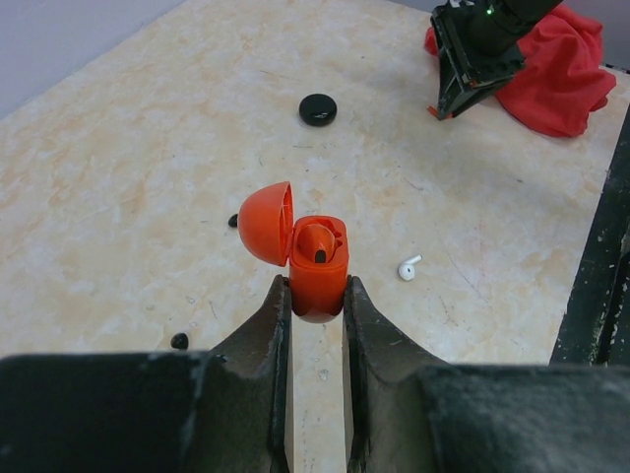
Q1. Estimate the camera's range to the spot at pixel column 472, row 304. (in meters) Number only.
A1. 0.367

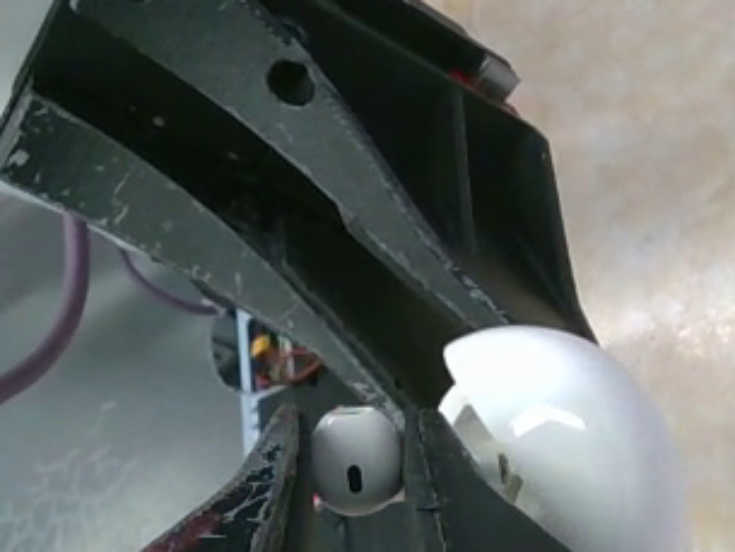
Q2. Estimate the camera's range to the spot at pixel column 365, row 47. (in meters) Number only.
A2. 0.190

